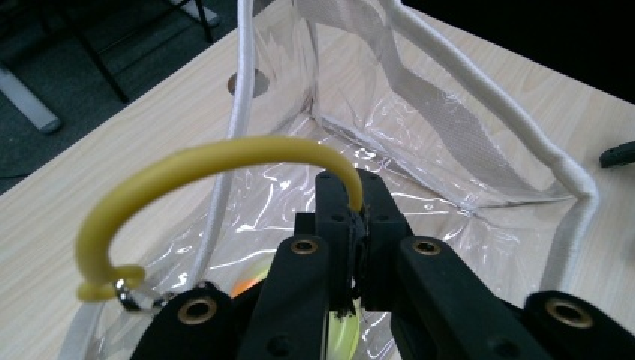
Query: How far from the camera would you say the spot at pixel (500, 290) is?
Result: roughly 0.272m
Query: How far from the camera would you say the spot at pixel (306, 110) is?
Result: roughly 0.343m
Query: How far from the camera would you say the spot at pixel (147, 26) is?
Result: roughly 1.415m
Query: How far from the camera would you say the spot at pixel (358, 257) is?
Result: roughly 0.086m
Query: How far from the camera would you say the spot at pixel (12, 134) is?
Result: roughly 1.154m
